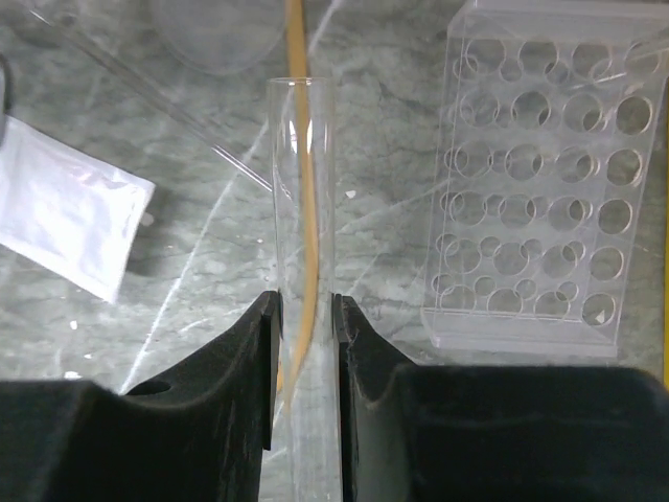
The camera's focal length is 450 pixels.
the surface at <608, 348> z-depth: 220mm
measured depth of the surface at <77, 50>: 198mm
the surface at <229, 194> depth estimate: 210mm
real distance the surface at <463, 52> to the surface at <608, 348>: 155mm
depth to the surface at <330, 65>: 197mm
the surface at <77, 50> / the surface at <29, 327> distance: 138mm
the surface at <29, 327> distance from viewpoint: 227mm
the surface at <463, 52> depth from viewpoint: 194mm
